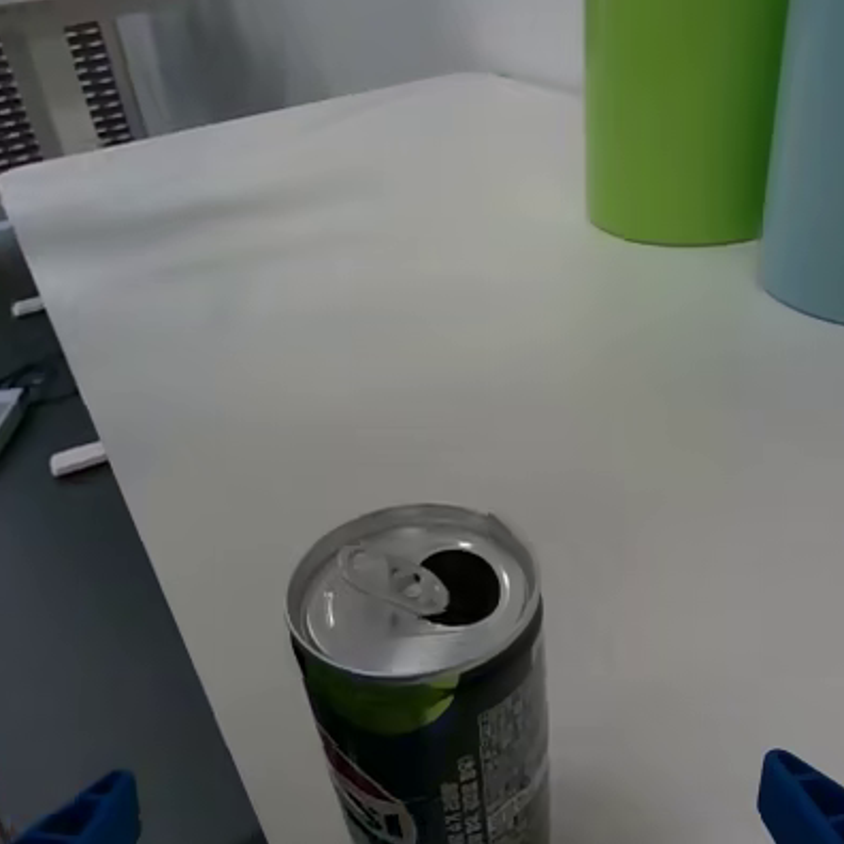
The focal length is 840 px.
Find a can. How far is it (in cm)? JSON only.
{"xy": [423, 712], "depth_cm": 15.8}
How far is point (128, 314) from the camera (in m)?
0.558
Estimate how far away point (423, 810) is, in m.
0.177
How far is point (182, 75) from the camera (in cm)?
239.3
